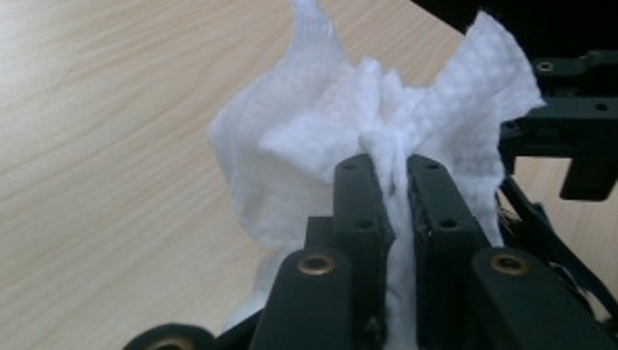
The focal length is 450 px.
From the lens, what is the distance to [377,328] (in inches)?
3.08

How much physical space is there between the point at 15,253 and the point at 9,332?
0.114ft

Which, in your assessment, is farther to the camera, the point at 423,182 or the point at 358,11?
the point at 358,11

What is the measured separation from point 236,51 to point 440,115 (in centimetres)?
23.9

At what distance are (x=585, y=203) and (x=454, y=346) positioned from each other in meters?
0.304

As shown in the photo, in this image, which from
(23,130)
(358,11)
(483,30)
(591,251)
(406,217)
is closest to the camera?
(406,217)

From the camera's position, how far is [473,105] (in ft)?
0.382

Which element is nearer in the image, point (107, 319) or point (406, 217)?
point (406, 217)

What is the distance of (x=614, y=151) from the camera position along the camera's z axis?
144mm

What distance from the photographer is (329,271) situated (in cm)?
6.7

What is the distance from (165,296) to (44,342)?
4.7 centimetres

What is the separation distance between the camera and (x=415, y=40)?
1.305 feet

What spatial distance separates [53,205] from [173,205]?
0.177 feet

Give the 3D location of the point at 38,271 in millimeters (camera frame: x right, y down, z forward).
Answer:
(-116, 41, 203)

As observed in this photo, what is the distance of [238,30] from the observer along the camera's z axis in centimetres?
34.0

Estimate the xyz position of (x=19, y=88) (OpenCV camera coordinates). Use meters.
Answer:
(-0.158, -0.048, 0.258)

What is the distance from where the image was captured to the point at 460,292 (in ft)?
0.248

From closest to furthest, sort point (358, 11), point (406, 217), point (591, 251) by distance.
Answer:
point (406, 217)
point (591, 251)
point (358, 11)

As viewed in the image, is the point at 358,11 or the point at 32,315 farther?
the point at 358,11

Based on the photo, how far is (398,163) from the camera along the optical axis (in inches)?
3.89

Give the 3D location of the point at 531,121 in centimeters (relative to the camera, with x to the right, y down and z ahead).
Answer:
(7.4, -1.8, 14.5)

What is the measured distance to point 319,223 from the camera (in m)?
0.088

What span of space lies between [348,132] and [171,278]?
0.464ft
